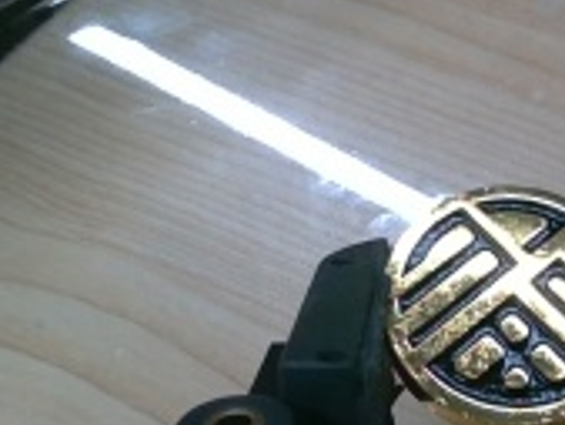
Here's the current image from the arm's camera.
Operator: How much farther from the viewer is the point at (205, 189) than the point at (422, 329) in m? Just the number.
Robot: 0.080
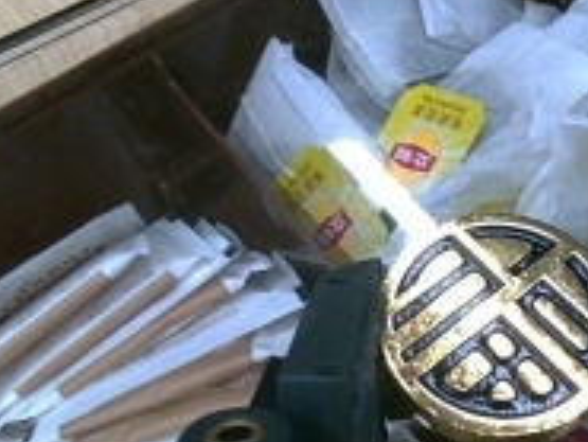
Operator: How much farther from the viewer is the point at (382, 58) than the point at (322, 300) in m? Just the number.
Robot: 0.095
